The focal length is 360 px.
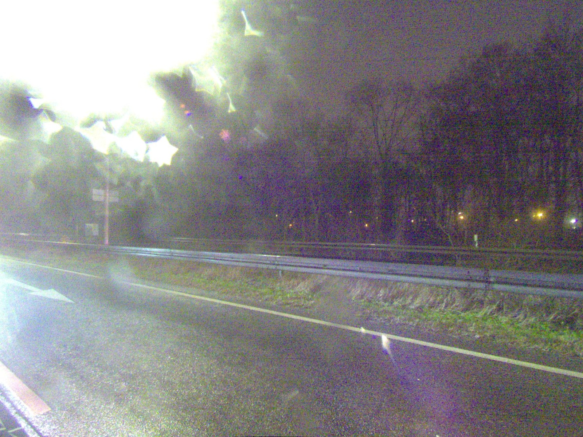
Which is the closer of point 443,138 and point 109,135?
point 109,135

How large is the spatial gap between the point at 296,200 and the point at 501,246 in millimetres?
12510

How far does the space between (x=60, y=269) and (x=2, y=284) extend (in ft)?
9.77

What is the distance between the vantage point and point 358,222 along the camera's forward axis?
880 inches

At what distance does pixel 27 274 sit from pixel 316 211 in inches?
716

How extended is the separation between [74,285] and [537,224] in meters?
21.4

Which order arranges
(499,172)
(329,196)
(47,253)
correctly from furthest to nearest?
(499,172) > (329,196) > (47,253)

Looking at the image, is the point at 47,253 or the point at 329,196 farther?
the point at 329,196

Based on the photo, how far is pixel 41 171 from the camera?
61.9m

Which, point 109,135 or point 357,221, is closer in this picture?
point 109,135

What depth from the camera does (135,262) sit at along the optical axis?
12.1 meters

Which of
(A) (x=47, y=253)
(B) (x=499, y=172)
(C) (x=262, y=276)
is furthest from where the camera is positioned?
(B) (x=499, y=172)

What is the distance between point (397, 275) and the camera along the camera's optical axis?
6093 mm

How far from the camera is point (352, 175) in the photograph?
26039 millimetres

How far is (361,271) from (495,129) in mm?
26671

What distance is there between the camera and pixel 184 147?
39412mm

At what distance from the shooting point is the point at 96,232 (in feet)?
129

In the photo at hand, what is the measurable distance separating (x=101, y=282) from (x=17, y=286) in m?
2.04

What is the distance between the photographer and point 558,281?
16.0ft

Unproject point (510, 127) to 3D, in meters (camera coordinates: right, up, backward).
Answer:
(14.89, 6.03, -25.52)

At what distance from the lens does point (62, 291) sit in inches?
321

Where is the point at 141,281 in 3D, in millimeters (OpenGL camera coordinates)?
(-3951, -1599, -9370)

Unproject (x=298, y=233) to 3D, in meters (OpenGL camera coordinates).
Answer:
(0.44, -1.05, -25.11)
